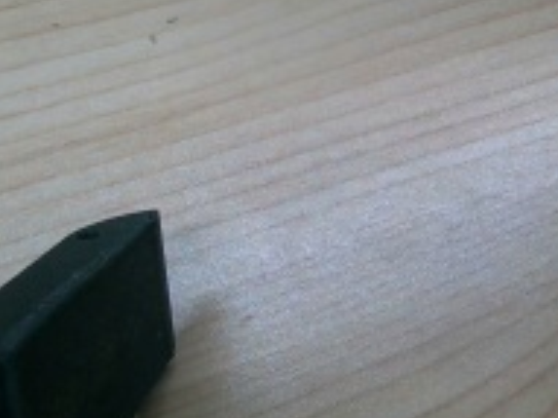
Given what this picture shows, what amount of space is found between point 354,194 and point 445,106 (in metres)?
0.024

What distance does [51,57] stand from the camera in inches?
4.92

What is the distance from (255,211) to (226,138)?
15 mm

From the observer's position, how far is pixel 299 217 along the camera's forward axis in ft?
0.340

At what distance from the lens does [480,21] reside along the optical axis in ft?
0.384

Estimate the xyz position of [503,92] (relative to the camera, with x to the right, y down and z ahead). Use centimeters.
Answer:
(4.0, -2.1, 10.9)

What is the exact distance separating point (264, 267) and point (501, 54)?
2.31 inches

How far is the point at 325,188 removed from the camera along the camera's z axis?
0.345 ft

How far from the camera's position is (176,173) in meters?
0.110

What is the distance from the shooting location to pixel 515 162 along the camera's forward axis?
10.3cm

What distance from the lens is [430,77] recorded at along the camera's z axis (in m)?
0.113

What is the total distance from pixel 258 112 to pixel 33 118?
0.039m

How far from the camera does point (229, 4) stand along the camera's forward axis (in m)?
0.127

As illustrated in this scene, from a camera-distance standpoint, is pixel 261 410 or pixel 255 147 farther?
pixel 255 147

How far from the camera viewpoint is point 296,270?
0.327ft

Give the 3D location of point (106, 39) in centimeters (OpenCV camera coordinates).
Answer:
(-3.2, -3.2, 12.6)

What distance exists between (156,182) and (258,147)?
0.018 m

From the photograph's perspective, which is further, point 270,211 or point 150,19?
point 150,19

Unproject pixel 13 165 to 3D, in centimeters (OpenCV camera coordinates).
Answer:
(-4.4, -0.7, 11.4)
